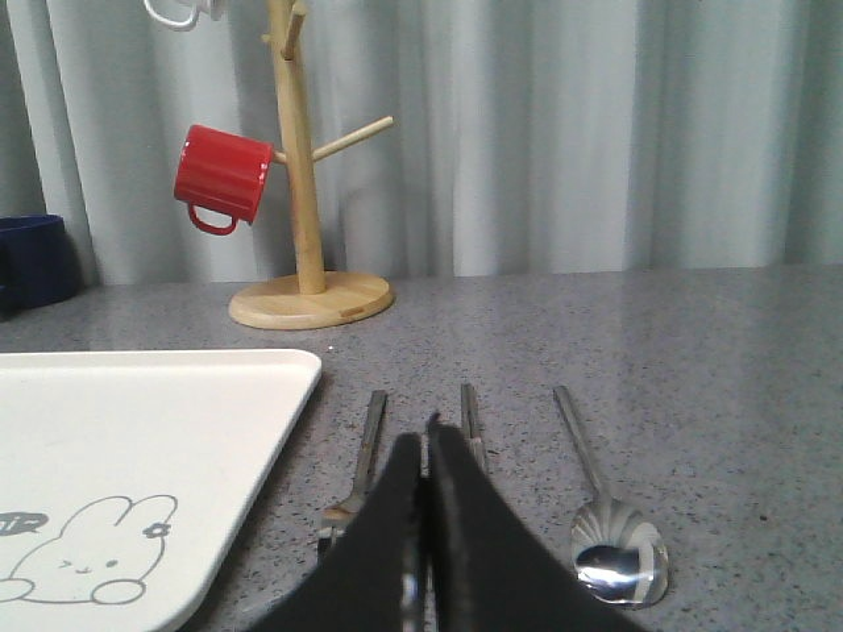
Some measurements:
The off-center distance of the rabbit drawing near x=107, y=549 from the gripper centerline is 14 cm to the left.
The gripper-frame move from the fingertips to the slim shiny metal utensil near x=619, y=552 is 7 cm to the right, 11 cm down and 11 cm forward.
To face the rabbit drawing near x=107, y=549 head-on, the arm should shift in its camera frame down.
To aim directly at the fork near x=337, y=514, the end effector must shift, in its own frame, down.
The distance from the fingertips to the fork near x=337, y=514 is 17 cm.
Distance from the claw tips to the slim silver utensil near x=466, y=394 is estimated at 30 cm.
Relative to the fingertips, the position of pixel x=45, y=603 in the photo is lower.
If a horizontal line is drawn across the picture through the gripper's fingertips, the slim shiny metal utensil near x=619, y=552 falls below it.
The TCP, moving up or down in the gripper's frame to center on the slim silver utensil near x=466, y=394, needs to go 13 cm down.
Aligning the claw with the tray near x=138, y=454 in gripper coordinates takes 16 cm to the left and 13 cm down.
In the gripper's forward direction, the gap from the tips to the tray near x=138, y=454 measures 20 cm.
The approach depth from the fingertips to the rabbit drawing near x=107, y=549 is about 13 cm.
